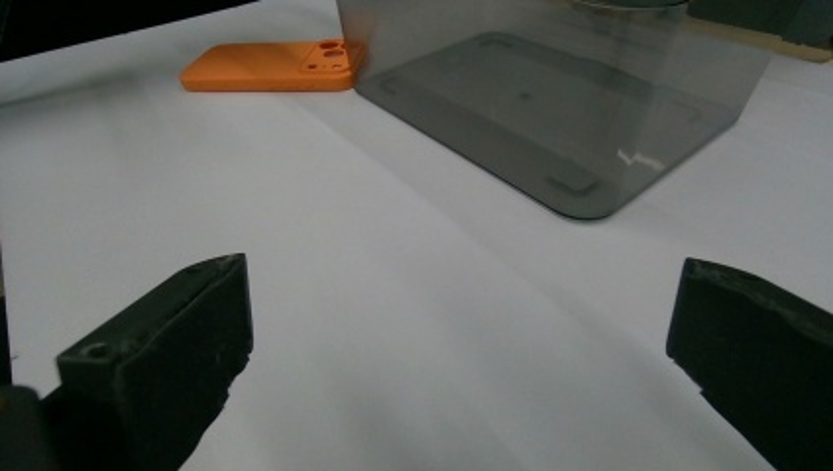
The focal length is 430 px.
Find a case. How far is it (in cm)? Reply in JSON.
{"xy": [268, 67], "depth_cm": 35.2}
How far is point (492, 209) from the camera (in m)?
0.22
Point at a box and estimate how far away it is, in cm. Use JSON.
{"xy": [558, 108], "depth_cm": 18.5}
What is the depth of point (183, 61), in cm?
41.7
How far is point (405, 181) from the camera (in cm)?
24.5
